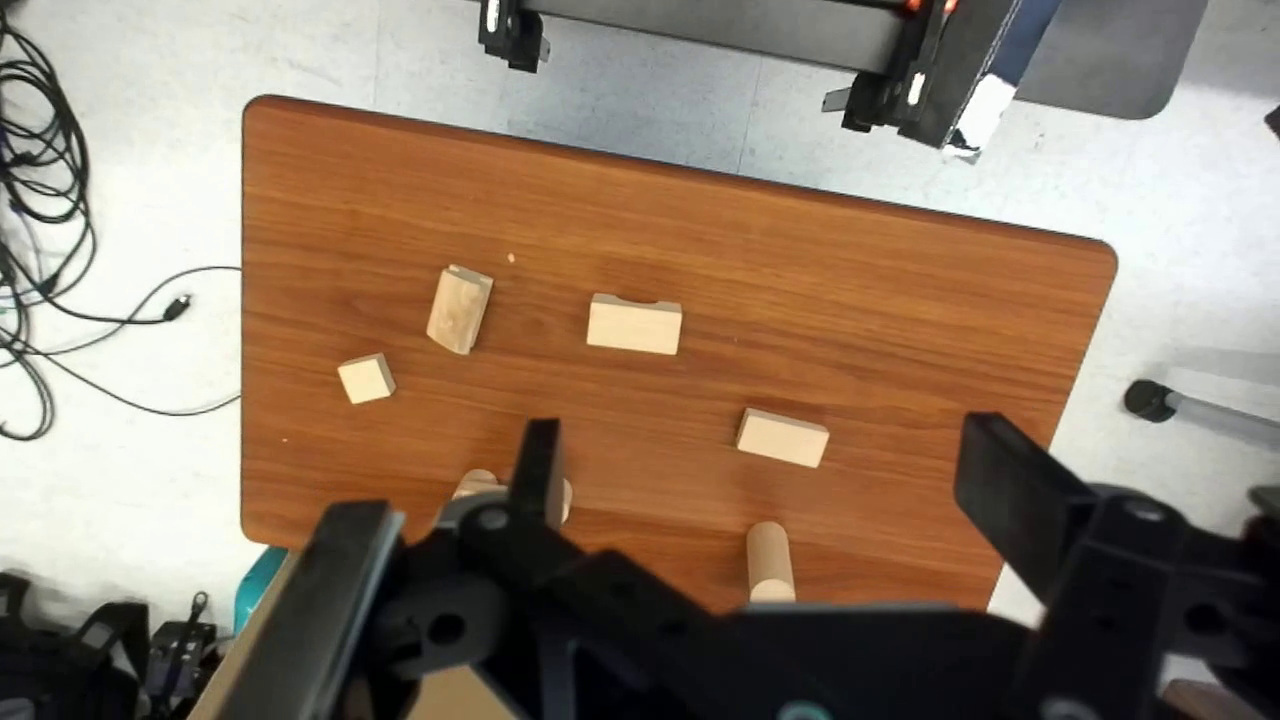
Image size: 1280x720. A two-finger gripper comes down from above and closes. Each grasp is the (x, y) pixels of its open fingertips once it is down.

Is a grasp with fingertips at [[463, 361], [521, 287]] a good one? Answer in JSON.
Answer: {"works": false, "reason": "slips"}

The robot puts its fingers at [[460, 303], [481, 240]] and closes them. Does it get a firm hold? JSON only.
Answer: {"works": false, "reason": "finger_hits_object"}

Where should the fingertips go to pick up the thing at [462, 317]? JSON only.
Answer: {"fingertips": [[427, 294], [500, 317]]}

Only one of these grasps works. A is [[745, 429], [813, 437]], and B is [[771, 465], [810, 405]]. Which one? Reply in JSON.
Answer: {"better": "B", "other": "too_narrow"}

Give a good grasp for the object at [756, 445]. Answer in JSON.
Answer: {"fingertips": [[770, 463], [789, 402]]}

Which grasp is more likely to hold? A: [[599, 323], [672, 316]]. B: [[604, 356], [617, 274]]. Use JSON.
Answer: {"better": "B", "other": "too_narrow"}

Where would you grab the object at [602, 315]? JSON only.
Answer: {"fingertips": [[632, 354], [639, 283]]}

